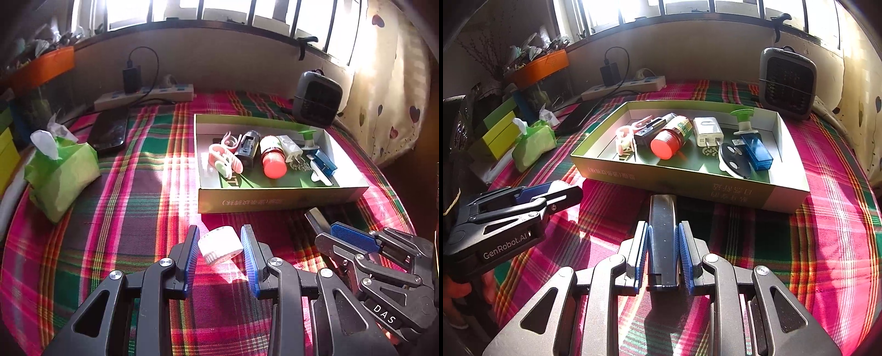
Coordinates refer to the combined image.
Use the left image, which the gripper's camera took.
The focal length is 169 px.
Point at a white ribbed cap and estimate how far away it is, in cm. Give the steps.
Location: (219, 244)
Opposite edges: (201, 254), (238, 236)
Size in the image = √((238 − 201)² + (254 − 236)²) = 41 px
Actual size ≈ 2.7 cm
Depth = focal length × actual size ÷ size in the image = 169 × 2.7 ÷ 41 = 11.1 cm
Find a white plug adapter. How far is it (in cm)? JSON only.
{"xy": [291, 149], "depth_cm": 21.9}
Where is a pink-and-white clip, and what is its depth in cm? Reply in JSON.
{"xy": [224, 159], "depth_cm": 18.6}
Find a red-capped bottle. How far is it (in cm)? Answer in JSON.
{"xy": [273, 160], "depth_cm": 18.2}
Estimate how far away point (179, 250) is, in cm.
9.1
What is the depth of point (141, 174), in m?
0.184
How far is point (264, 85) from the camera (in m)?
0.441
